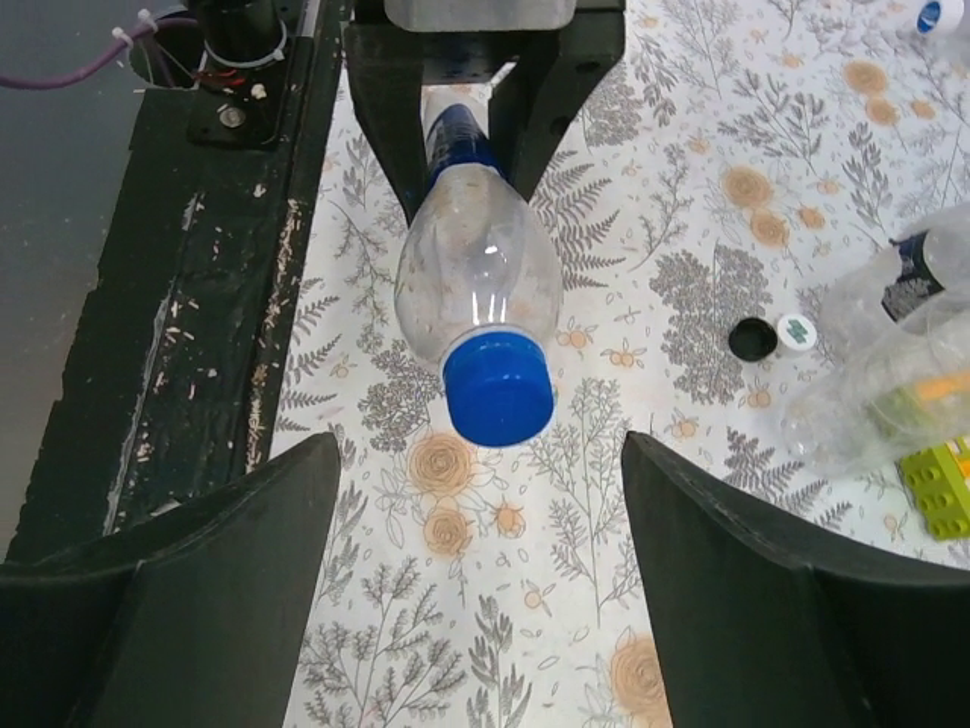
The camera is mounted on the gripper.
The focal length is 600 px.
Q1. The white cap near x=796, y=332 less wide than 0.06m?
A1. Yep

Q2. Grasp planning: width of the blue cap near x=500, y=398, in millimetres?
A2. Something like 28mm.

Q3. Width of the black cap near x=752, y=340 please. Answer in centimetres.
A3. Just about 3cm.

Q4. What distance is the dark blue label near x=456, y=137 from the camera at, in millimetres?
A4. The dark blue label near x=456, y=137 sits about 243mm away.

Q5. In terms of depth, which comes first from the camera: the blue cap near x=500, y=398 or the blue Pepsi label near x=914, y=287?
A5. The blue cap is closest.

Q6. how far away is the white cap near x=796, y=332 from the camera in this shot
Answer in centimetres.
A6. The white cap near x=796, y=332 sits about 41cm away.

